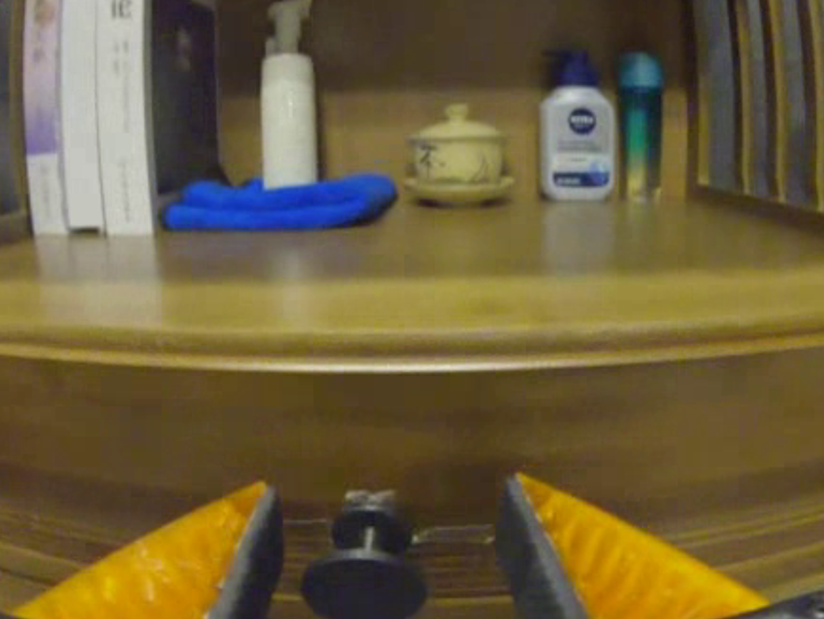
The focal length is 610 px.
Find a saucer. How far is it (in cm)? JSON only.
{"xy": [456, 198], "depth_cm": 44.8}
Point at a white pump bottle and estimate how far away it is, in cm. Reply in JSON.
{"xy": [291, 97], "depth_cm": 46.4}
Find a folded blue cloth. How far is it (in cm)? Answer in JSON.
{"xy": [280, 204], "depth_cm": 38.5}
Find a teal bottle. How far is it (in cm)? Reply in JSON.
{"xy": [638, 118], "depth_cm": 48.2}
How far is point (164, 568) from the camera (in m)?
0.103
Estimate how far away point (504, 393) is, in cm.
17.4
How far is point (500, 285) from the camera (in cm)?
23.3
